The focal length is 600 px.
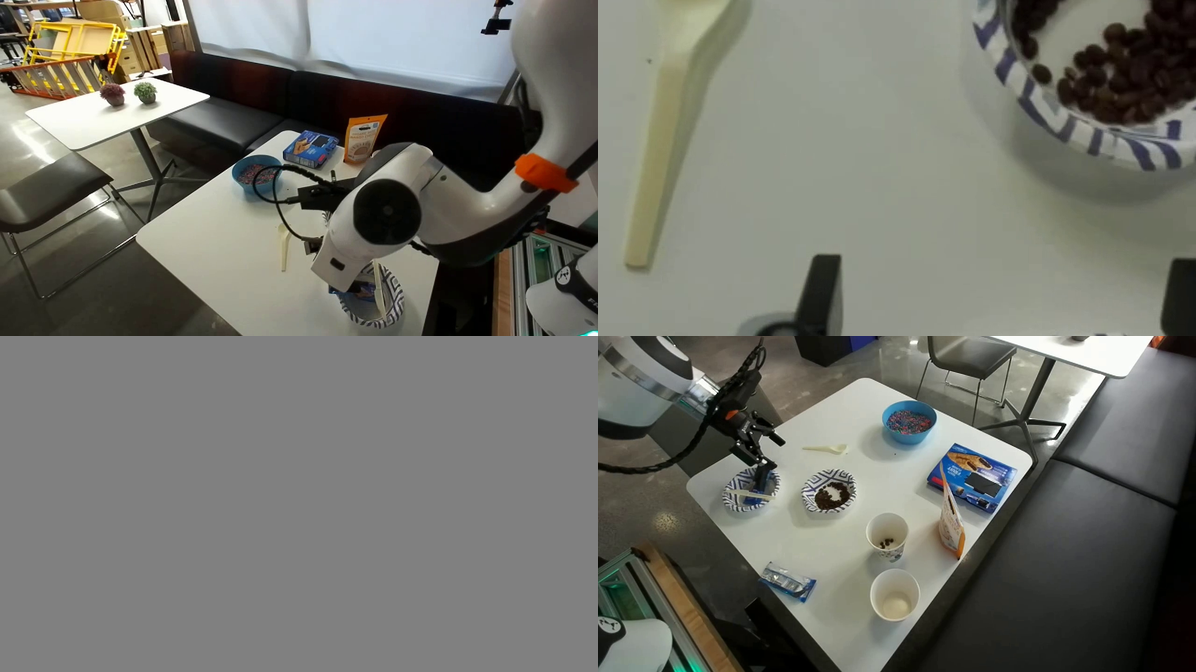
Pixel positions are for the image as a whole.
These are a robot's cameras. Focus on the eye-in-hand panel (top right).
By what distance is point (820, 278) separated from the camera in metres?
0.139

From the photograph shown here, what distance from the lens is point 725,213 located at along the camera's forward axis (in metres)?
0.250

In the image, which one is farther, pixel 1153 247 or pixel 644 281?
pixel 1153 247

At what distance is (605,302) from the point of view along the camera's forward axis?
0.779ft

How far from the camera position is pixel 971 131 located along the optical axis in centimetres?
26.8

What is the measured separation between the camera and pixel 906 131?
0.871 ft

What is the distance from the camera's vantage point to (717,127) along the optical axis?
0.258 metres

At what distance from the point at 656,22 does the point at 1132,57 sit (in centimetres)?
21.2

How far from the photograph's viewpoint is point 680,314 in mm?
239

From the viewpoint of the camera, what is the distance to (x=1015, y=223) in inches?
10.23

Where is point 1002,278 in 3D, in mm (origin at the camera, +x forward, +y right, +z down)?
(254, 45, 48)

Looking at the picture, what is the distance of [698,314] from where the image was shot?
0.239 metres

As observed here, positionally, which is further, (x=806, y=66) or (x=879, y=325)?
(x=806, y=66)

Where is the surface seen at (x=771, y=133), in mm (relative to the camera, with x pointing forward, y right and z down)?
(260, -54, -15)

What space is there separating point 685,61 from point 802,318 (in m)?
0.176

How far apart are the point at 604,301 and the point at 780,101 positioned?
11.0 cm

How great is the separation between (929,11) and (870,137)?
0.065 metres

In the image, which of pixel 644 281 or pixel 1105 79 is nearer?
pixel 644 281

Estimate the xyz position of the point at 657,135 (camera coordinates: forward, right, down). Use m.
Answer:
(0.253, -0.100, -0.014)

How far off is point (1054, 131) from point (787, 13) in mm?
129
